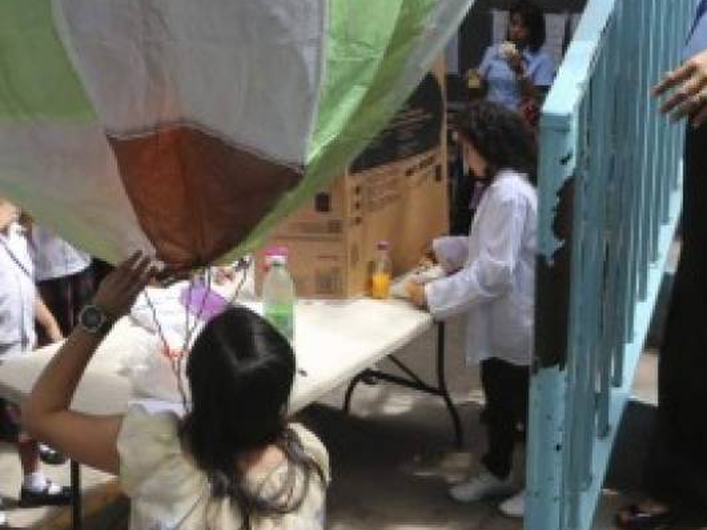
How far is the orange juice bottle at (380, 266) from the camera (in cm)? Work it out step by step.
Endpoints: (384, 242), (378, 298)
Actual span ≈ 20.6 cm
Span in pixels = √((384 − 378)² + (298 − 242)²) = 56 px
Focal length ≈ 1100 px
Distance from the camera = focal length × actual span ÷ span in pixels = 1100 × 20.6 ÷ 56 = 404.6 cm
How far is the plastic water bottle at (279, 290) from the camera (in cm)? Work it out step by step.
Endpoints: (281, 248), (281, 333)
Actual span ≈ 26.6 cm
Span in pixels = 333 − 248 = 85 px
Distance from the camera = focal length × actual span ÷ span in pixels = 1100 × 26.6 ÷ 85 = 344.2 cm
